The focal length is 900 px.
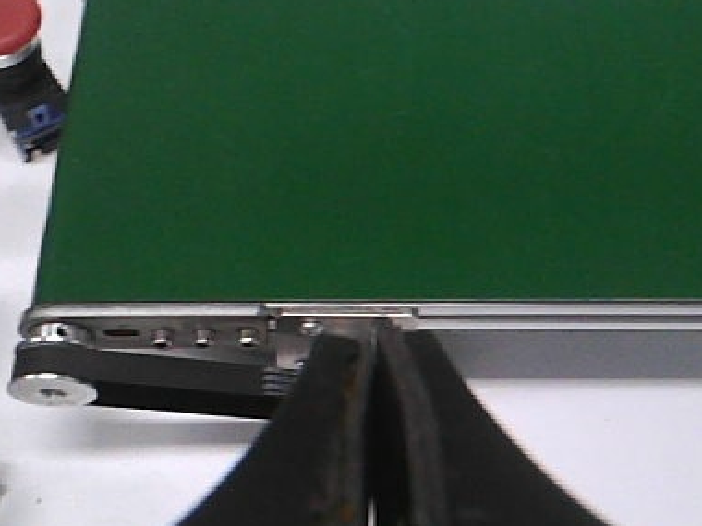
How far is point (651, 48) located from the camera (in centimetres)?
36.1

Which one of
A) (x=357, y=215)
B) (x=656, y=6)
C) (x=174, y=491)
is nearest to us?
(x=357, y=215)

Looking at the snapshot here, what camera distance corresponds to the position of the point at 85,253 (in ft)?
1.027

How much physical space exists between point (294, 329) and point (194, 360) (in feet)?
0.114

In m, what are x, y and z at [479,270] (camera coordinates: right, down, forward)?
(0.044, 0.003, 0.314)

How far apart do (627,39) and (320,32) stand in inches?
4.94

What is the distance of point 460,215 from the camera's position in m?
0.324

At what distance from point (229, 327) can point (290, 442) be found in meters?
0.223

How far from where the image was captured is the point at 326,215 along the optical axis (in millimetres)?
323

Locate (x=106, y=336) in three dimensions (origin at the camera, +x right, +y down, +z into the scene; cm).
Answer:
(-8.2, 2.5, 31.1)

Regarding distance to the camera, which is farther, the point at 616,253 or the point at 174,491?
the point at 174,491

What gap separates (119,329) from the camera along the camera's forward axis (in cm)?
30.9

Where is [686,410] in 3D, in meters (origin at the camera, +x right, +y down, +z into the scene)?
(0.133, 0.058, 0.366)

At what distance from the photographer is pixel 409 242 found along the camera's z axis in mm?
318

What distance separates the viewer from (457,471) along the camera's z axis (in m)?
0.084

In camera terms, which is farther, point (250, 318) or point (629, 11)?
point (629, 11)

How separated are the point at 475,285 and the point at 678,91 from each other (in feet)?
0.398

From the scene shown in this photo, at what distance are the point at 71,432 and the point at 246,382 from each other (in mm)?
89

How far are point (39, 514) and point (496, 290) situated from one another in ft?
0.608

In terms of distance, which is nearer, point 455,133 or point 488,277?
point 488,277

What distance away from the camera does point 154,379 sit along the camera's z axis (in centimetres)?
30.3

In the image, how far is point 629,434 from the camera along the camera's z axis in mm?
361

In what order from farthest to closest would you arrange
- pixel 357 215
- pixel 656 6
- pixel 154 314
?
pixel 656 6
pixel 357 215
pixel 154 314
